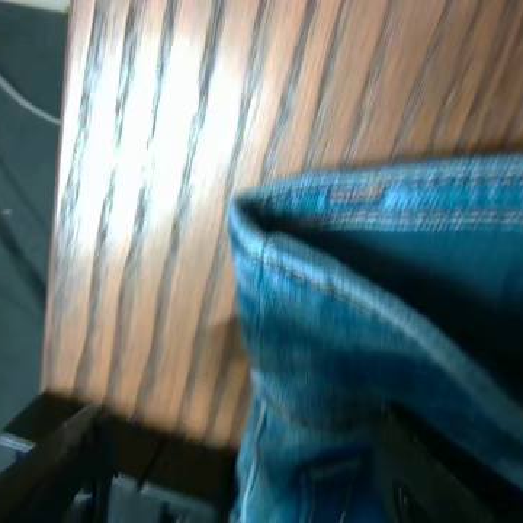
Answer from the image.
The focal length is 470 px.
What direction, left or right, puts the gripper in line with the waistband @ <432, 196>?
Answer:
Right
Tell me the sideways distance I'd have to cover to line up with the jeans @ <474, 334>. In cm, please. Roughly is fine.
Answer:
5 cm right
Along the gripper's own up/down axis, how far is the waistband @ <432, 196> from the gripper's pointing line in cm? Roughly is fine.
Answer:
4 cm up
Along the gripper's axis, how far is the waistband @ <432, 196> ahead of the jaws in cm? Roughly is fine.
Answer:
2 cm
